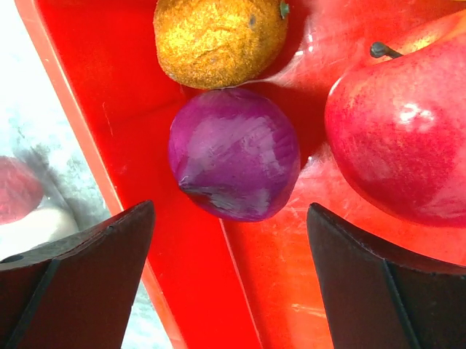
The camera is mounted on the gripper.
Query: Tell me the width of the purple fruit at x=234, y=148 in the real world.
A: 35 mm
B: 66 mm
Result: B: 66 mm
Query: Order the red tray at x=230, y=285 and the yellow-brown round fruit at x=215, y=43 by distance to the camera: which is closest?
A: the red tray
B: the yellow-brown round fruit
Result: B: the yellow-brown round fruit
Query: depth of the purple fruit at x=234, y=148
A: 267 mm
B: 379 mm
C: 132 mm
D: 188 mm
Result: C: 132 mm
